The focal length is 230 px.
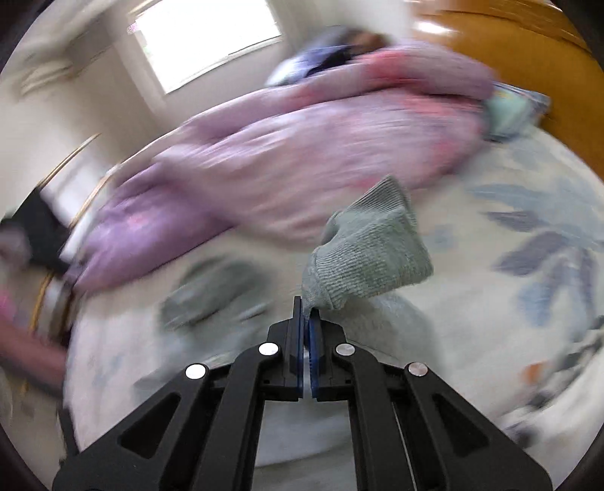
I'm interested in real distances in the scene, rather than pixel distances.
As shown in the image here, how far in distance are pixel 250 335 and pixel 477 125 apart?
0.801 metres

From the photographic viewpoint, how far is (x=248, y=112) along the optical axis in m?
0.770

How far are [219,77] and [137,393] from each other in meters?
2.873

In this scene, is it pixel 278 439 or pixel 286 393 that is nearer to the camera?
pixel 286 393

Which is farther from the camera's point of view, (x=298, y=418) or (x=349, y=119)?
(x=349, y=119)

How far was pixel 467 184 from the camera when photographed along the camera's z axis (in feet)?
1.362

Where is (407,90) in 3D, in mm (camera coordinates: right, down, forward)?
(270, -397, 451)

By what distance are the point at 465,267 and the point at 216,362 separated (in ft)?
1.471

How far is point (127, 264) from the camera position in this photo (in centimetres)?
57.4

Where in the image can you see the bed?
(529, 264)

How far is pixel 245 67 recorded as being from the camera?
6.635 ft

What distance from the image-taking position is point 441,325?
27.8 cm

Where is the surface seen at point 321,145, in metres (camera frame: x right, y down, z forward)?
(0.044, -0.220, 0.473)

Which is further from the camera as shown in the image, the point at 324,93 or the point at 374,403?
the point at 324,93

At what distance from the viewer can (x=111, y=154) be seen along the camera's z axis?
2086mm

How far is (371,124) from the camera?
437mm

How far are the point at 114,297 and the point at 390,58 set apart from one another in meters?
1.046

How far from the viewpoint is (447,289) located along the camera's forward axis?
0.307m
